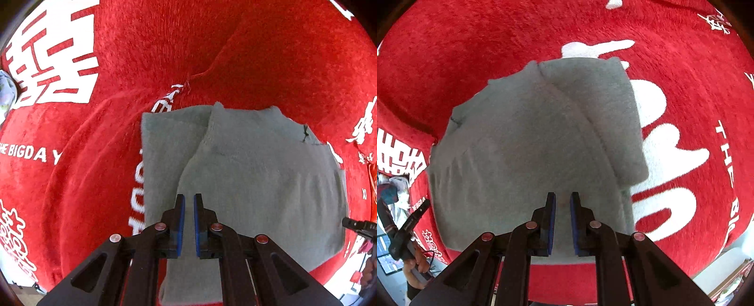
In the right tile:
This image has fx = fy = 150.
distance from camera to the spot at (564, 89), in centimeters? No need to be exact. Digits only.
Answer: 16
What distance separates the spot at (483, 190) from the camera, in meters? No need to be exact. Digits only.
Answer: 0.18
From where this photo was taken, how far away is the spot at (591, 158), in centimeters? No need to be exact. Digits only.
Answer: 14
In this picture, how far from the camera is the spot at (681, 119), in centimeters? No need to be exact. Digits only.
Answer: 13
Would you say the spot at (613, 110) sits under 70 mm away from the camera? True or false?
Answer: false
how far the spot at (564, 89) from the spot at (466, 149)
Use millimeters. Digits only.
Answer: 174
